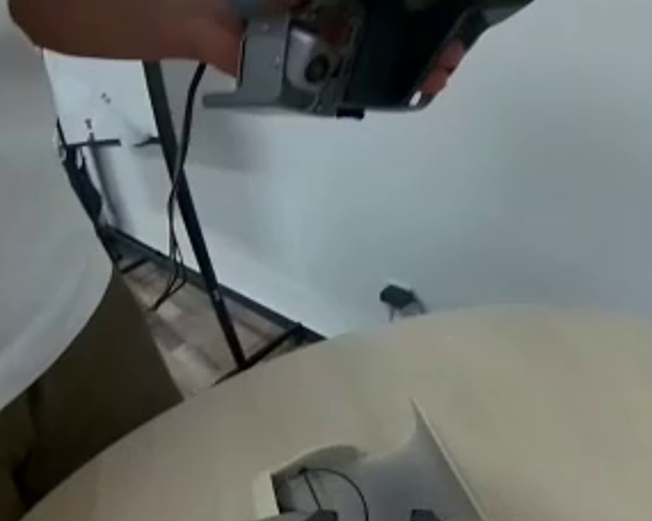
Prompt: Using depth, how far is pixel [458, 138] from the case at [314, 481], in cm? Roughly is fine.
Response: About 67cm.

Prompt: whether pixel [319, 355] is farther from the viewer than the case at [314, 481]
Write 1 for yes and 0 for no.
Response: 1

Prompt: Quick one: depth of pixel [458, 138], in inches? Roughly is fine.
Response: About 26in.

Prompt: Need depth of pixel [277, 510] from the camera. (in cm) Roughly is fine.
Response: About 15cm.

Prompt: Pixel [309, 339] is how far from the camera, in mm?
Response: About 1320mm.

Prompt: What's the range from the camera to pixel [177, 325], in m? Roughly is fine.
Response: About 1.56m.

